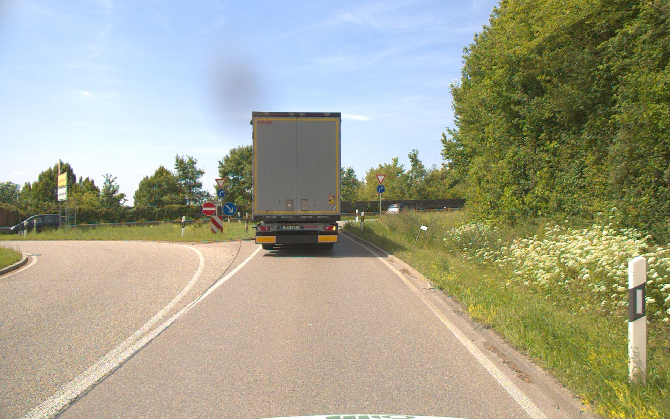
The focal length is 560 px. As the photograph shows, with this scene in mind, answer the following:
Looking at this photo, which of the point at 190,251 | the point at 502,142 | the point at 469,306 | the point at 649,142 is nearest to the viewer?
the point at 469,306

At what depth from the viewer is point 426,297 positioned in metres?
9.57

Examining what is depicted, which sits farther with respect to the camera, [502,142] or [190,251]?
[502,142]

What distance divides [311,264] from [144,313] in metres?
6.67

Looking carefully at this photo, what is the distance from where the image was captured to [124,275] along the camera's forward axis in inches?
499

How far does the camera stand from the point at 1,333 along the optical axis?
6866 mm

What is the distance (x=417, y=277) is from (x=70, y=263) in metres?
10.3

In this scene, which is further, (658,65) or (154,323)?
(658,65)

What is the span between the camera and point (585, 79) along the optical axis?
561 inches

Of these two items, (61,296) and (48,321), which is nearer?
(48,321)

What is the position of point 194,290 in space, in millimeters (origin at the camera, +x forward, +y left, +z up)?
(10236, 2658, -1456)

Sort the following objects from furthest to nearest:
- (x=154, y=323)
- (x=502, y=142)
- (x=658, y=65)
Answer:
(x=502, y=142), (x=658, y=65), (x=154, y=323)

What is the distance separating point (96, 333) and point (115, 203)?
2173 inches

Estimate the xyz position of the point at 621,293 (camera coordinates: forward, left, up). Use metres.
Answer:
(7.41, -3.70, -1.10)

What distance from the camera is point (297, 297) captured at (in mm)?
9470

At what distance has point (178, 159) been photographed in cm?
6632

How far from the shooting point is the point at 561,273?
991 centimetres

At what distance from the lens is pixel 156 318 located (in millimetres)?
7684

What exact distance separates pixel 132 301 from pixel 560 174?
470 inches

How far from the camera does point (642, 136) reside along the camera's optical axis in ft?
36.1

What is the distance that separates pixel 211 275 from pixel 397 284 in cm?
414

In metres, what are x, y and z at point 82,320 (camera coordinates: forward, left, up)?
(7.68, 3.52, -1.48)

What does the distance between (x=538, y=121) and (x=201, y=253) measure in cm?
1161
